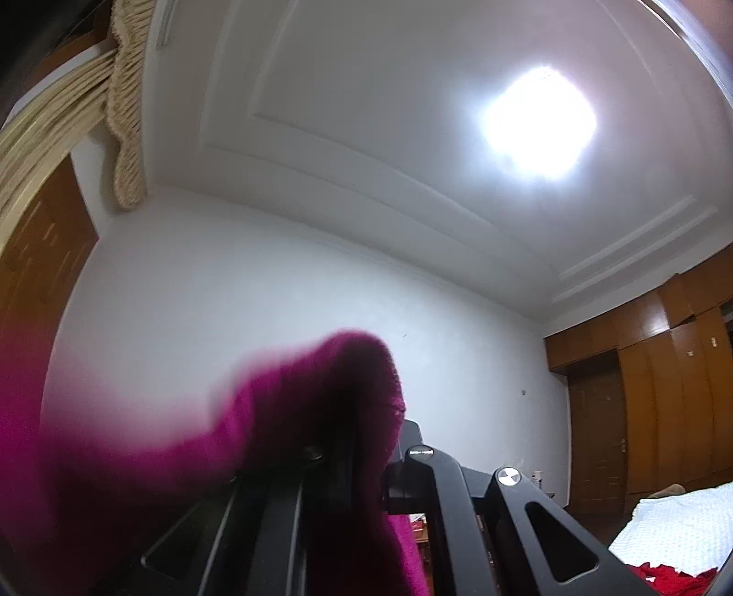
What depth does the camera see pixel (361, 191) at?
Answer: Roughly 201.2 cm
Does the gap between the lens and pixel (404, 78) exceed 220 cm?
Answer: No
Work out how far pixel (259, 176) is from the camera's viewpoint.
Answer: Roughly 183.0 cm
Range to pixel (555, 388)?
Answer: Roughly 317.1 cm
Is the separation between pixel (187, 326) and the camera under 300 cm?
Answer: Yes
